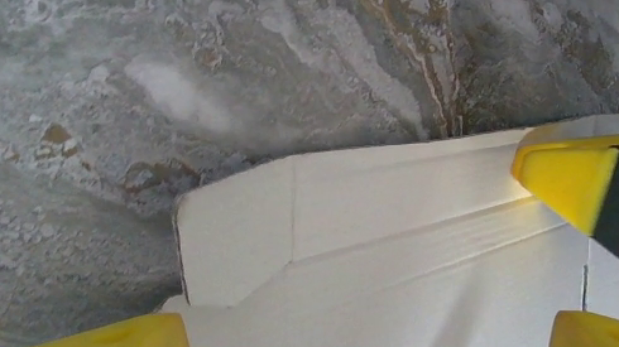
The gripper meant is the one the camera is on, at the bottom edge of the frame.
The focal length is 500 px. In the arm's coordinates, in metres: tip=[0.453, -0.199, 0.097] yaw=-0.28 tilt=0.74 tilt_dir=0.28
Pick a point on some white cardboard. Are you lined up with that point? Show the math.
White cardboard: at (388, 283)
Going straight down, the gripper lands at: (222, 255)
Offset right in the picture ≈ 0.069 m
Offset up in the picture ≈ -0.024 m
Picture right, in the arm's axes = (cos(yaw), sin(yaw)) = (cos(-0.28), sin(-0.28)) = (0.961, -0.276)
Picture up, in the arm's axes = (-sin(yaw), cos(yaw)) = (0.276, 0.961)
Move = offset right × picture right + offset up × picture up = 0.069 × (0.961, -0.276) + (-0.024) × (0.276, 0.961) = (0.060, -0.042) m
Target = tip + move = (0.453, -0.199) + (0.060, -0.042) = (0.513, -0.241) m
Distance to move = √(0.060² + (-0.042)²) = 0.073 m
Lined up (within 0.02 m)? 0.073 ≥ 0.02, so no
